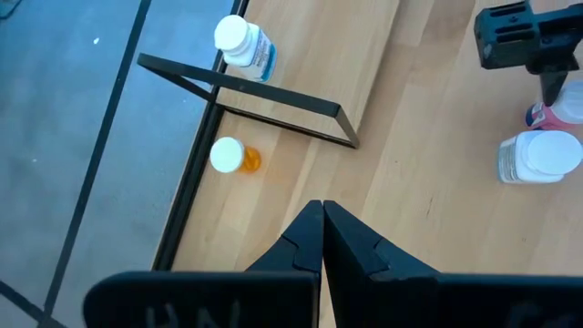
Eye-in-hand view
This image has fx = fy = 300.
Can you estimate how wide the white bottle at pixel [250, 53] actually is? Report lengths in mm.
About 50 millimeters, judging by the image.

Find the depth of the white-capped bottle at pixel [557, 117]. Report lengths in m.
About 0.270 meters from the camera.

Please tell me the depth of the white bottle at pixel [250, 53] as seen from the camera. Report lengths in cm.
That's 32.0 centimeters.

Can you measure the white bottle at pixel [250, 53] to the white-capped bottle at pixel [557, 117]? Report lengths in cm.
It's about 30.7 centimeters.

